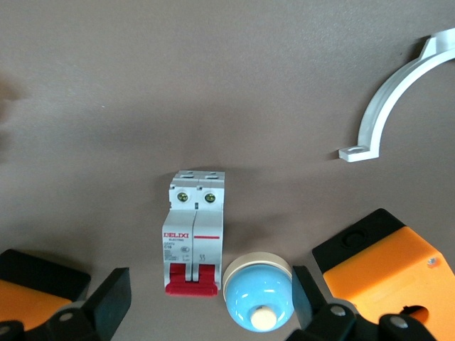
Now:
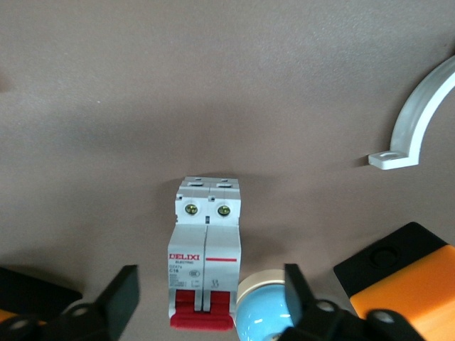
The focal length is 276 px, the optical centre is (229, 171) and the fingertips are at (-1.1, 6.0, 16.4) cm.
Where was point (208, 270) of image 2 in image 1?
[196, 247]
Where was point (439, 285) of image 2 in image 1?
[395, 259]
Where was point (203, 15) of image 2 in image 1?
[191, 31]
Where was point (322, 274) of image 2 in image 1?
[302, 255]
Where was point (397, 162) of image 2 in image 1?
[360, 155]
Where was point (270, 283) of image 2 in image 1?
[255, 263]
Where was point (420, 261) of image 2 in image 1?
[382, 240]
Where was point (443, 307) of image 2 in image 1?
[398, 275]
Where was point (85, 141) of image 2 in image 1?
[92, 141]
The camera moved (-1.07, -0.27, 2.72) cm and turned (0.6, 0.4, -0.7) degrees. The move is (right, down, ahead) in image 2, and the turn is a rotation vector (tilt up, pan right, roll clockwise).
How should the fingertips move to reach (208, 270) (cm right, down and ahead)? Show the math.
Same point in image 1: (196, 247)
Lens distortion: small, but the point shifts too little to triangulate reliably
Depth ~ 13.4 cm
Right of the camera = (x - centre x) * depth / focal length = (208 - 229) * 13.4 / 276 = -1.0 cm
Down from the camera = (y - centre y) * depth / focal length = (270 - 171) * 13.4 / 276 = 4.8 cm
From the fingertips = (right, down, depth) - fingertips = (-1.0, 4.8, 13.4) - (-1.1, 6.0, 16.4) = (0.1, -1.2, -3.0) cm
Between the fingers? maybe
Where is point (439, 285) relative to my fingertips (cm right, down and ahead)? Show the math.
Same point in image 1: (395, 259)
Lens distortion: small
Without the rotation = (395, 259) rotated by (-0.6, -0.4, 0.7) degrees = (392, 264)
Parallax in x = 392 - 439 = -47 px
Pixels from centre = 392 - 229 = 163 px
Depth = (focal length * move right - pixels from centre * move ahead) / parallax = (276 * (-1.07) - 163 * 2.72) / (-47) = (-295.32 - 443.36) / (-47) = -738.68 / (-47) = 15.7 cm
Right of the camera ~ 12.1 cm
Down from the camera ~ 6.6 cm
From the fingertips = (right, down, depth) - fingertips = (12.1, 6.6, 15.7) - (-1.1, 6.0, 16.4) = (13.2, 0.6, -0.7) cm
Between the fingers? no
